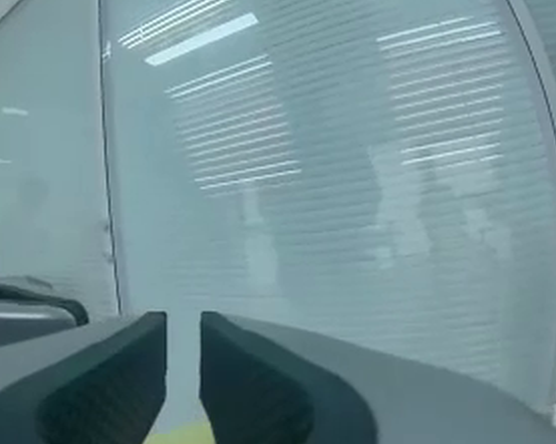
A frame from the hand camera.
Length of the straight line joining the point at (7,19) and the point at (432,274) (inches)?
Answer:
About 79.5 inches apart.
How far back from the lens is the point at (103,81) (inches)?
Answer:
Approximately 30.4 inches.
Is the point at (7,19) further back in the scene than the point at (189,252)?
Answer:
yes
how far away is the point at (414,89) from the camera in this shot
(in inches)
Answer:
Looks like 22.9 inches.
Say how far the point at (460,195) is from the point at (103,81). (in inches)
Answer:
Estimated: 39.3 inches.
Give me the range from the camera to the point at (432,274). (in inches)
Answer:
The point at (432,274) sits about 24.5 inches away.
